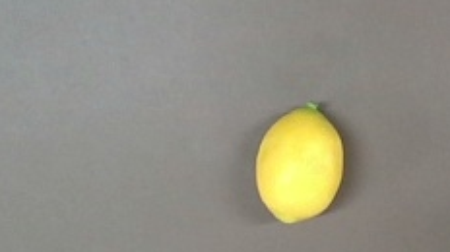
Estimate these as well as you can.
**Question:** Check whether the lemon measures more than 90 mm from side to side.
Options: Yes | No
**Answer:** No

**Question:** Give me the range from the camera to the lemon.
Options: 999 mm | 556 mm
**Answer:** 556 mm

